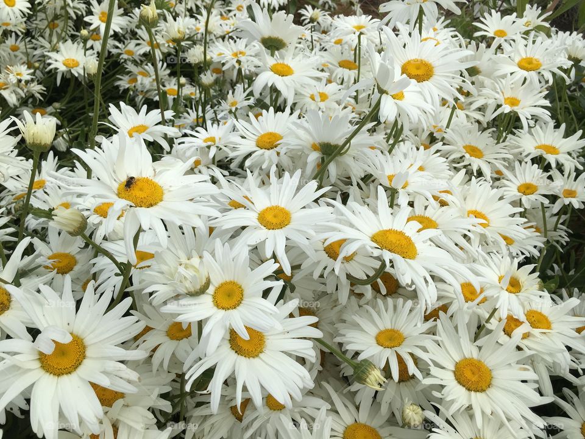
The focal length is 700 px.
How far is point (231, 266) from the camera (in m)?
0.36
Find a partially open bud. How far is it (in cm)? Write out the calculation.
Pixel: (37, 131)
Edge pixels: (13, 116), (50, 144)
Size in pixels = √((50 − 13)² + (144 − 116)²) = 46 px
Physical size ≈ 2.6 cm
Depth = focal length × physical size / size in pixels = 700 × 2.6 / 46 = 39.6 cm
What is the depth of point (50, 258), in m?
0.43
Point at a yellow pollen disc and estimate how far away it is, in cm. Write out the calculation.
Pixel: (64, 357)
Edge pixels: (42, 368), (85, 346)
Size in pixels = √((85 − 42)² + (368 − 346)²) = 48 px
Physical size ≈ 2.3 cm
Depth = focal length × physical size / size in pixels = 700 × 2.3 / 48 = 33.5 cm
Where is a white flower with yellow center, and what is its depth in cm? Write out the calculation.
Pixel: (398, 246)
Edge pixels: (336, 203), (459, 286)
Size in pixels = √((459 − 336)² + (286 − 203)²) = 148 px
Physical size ≈ 8.2 cm
Depth = focal length × physical size / size in pixels = 700 × 8.2 / 148 = 38.8 cm
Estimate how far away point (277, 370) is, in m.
0.36
